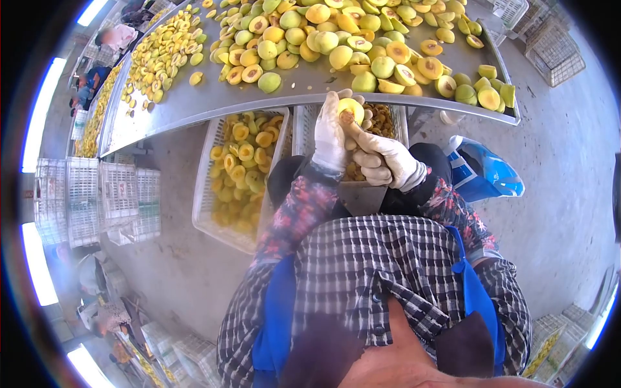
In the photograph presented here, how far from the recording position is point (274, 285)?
9.04 inches

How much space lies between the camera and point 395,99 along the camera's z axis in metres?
0.363

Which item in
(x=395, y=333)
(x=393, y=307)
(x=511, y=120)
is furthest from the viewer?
(x=511, y=120)

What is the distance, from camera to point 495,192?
451 mm

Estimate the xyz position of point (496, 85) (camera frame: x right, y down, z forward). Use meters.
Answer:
(0.438, -0.290, 0.307)

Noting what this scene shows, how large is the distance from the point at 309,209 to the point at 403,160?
0.180 metres

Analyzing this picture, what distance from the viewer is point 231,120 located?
0.684 meters

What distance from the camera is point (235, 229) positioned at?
74.9 cm

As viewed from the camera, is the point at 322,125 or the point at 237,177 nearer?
the point at 322,125

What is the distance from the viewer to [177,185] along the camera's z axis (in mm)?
1026

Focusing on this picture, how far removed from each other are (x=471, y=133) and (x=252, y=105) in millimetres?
883

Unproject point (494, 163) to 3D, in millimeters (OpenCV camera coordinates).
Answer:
(612, -126, 529)

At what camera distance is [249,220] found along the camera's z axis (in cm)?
72.8

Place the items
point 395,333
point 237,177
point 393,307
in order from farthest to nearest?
point 237,177 > point 393,307 > point 395,333

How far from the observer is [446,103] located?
0.332 meters

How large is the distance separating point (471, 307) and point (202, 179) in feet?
2.872

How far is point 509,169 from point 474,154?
0.148m

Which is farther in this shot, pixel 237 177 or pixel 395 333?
pixel 237 177

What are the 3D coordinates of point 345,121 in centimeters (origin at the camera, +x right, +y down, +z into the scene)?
(3.1, -12.9, 32.0)

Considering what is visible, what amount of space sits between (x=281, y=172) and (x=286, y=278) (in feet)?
0.948

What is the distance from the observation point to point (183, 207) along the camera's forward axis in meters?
1.040

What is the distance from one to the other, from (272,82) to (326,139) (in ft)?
0.890

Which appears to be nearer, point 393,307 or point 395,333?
point 395,333
